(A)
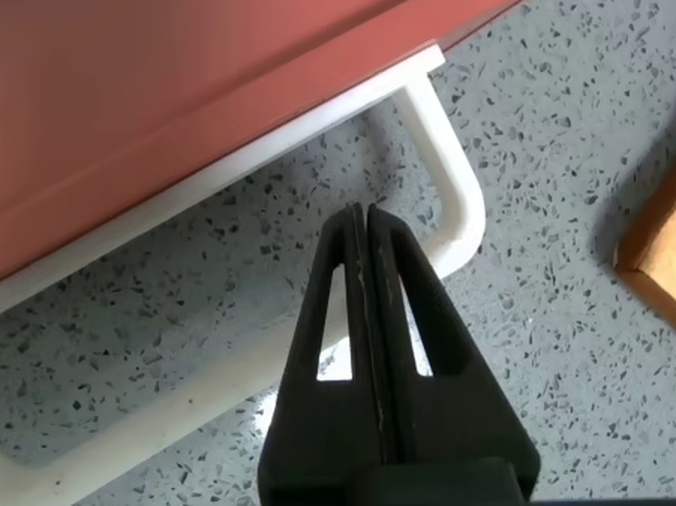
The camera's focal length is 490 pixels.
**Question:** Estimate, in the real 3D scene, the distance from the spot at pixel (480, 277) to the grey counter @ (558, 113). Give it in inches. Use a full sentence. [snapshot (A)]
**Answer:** The Euclidean distance from the spot at pixel (480, 277) to the grey counter @ (558, 113) measures 2.7 inches.

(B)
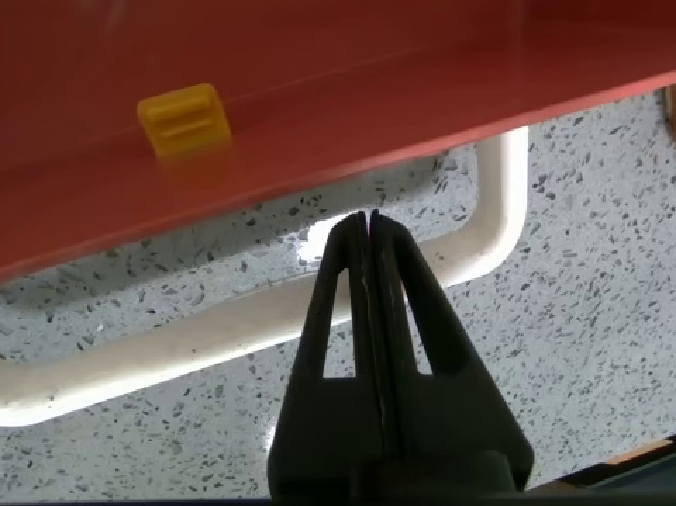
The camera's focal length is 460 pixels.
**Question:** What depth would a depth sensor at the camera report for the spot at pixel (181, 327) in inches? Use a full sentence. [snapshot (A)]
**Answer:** The spot at pixel (181, 327) appears at a camera distance of 6.2 inches.

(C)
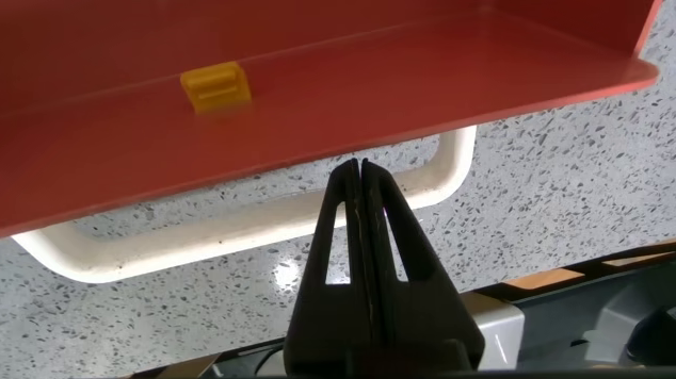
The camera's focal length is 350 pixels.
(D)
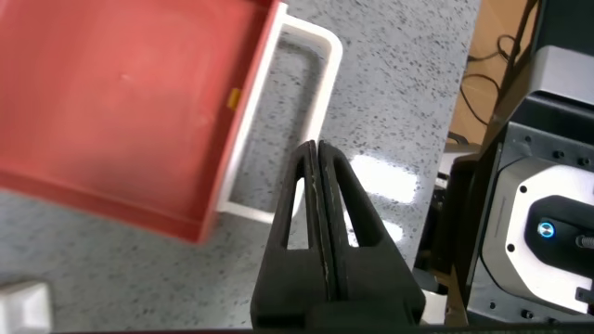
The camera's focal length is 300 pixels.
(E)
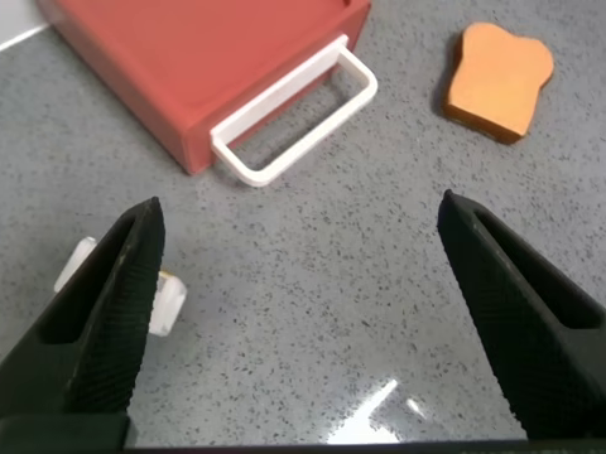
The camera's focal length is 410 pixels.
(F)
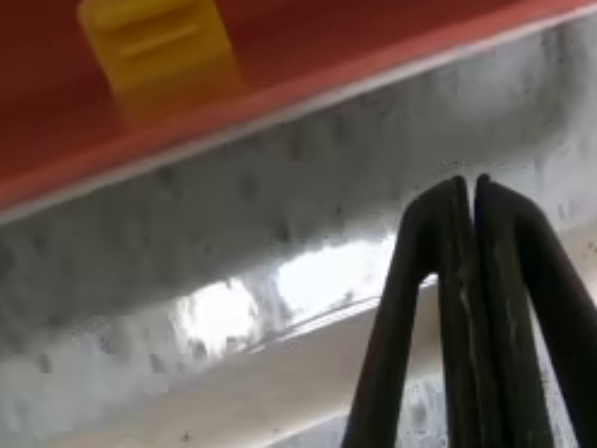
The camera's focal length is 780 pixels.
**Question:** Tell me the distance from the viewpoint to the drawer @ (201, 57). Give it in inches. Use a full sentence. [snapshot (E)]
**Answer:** The z-distance from the camera to the drawer @ (201, 57) is 11.8 inches.

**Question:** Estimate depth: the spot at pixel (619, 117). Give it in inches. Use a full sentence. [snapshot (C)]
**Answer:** In camera coordinates, the spot at pixel (619, 117) has a depth of 6.6 inches.

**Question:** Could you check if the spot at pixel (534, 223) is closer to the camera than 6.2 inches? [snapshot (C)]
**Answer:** No.

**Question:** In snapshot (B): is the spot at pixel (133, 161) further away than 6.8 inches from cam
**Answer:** No.

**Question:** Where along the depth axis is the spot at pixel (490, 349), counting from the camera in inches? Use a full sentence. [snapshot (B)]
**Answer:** The camera sees the spot at pixel (490, 349) at a depth of 7.6 inches.

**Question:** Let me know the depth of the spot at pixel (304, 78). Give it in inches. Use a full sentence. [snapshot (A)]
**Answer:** The z-distance from the camera to the spot at pixel (304, 78) is 3.5 inches.

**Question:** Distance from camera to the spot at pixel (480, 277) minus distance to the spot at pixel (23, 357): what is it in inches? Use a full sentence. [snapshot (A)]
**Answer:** Subtracting the depth of the spot at pixel (23, 357) from that of the spot at pixel (480, 277) gives 1.3 inches.

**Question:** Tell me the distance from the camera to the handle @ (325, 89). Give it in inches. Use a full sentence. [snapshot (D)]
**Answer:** In camera coordinates, the handle @ (325, 89) has a depth of 8.6 inches.

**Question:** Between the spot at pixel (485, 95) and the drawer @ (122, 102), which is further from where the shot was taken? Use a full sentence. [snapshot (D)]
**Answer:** Between the drawer @ (122, 102) and the spot at pixel (485, 95), the greater distance from the camera belongs to the spot at pixel (485, 95).

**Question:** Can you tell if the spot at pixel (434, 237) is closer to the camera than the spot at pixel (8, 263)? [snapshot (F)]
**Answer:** Yes.

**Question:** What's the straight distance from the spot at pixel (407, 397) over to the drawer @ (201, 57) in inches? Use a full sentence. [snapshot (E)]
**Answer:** A string stretched from the spot at pixel (407, 397) to the drawer @ (201, 57) would measure 11.9 inches.

